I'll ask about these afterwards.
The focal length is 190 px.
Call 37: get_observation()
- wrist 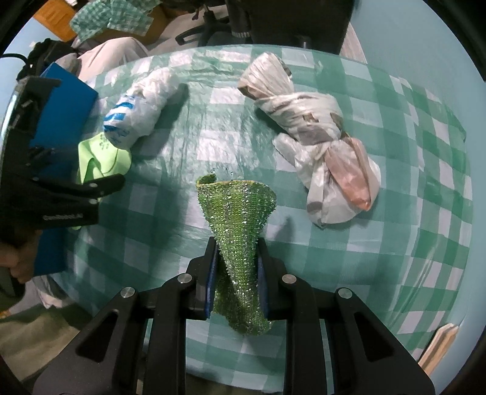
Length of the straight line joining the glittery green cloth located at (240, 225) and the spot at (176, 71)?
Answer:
20.0 centimeters
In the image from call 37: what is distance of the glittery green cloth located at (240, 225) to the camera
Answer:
9.7 centimeters
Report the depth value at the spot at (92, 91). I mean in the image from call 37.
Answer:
20.1 centimeters
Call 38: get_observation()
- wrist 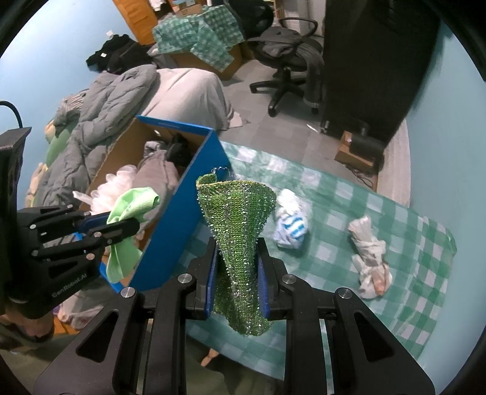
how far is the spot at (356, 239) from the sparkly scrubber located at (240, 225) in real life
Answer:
24.7 centimeters
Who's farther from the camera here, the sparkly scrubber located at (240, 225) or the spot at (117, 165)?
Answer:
The spot at (117, 165)
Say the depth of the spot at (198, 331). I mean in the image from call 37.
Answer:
14.7 centimeters
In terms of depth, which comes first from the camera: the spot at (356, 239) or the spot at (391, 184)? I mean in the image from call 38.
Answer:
The spot at (356, 239)
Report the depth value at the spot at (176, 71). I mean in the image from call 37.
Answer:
18.1 centimeters
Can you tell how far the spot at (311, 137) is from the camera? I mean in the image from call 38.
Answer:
116.0 centimeters
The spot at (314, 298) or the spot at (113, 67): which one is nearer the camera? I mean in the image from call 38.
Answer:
The spot at (314, 298)
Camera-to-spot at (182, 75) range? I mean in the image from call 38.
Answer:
101.3 centimeters
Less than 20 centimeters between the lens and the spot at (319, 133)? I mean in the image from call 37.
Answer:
Yes
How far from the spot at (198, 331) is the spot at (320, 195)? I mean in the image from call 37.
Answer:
16.6 centimeters
